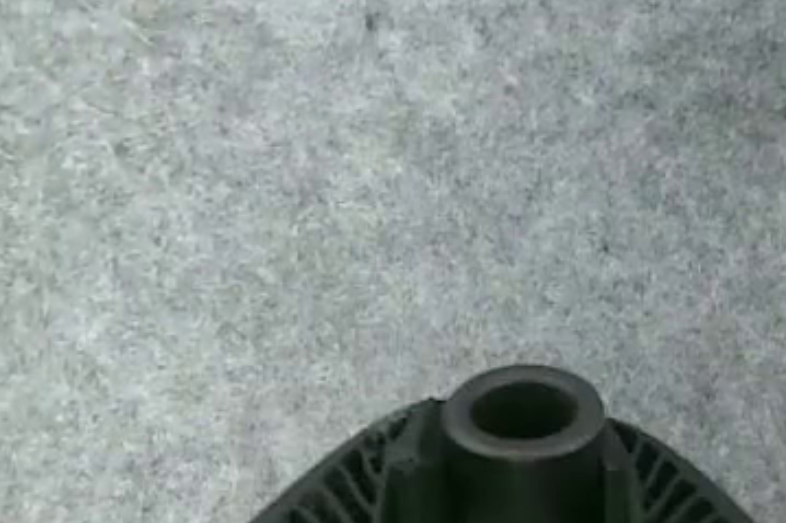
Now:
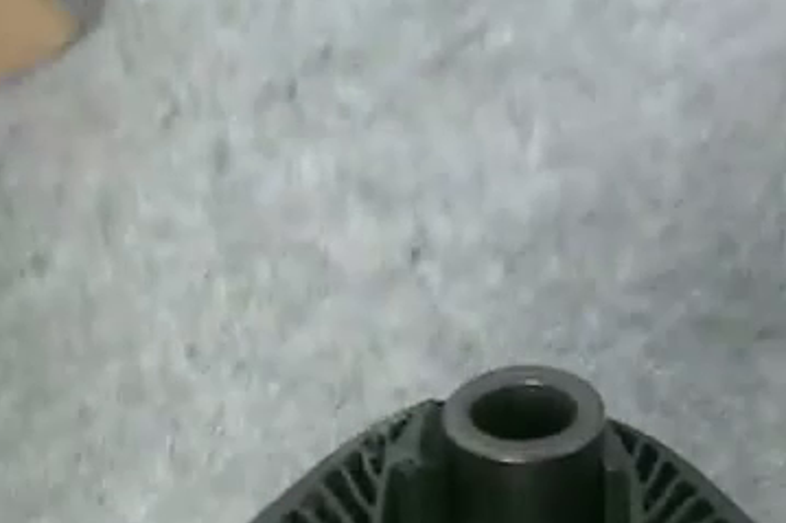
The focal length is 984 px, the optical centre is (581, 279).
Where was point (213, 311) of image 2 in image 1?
[141, 97]
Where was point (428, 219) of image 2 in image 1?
out of view
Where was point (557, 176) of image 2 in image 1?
out of view
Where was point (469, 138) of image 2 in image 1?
out of view
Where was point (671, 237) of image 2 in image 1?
out of view
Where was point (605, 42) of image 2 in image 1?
out of view
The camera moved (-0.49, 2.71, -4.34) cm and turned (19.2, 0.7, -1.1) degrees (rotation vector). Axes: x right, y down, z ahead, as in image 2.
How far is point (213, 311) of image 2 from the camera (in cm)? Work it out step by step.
In image 1: (141, 97)
Lens distortion: small
Corrected for the turn = (141, 97) rotated by (-19.2, -0.7, 1.1) degrees = (130, 421)
Shift in y = 421 - 311 = 110 px
Pixels from centre = 421 - 279 = 142 px
Depth = (focal length * move down - pixels from centre * move ahead) / shift = (984 * 2.71 - 142 * (-4.34)) / 110 = (2666.64 - (-616.28)) / 110 = 3282.92 / 110 = 29.8 cm
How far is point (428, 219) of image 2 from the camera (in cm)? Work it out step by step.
In image 1: out of view, so can't triangulate
Estimated depth ~ 30.8 cm
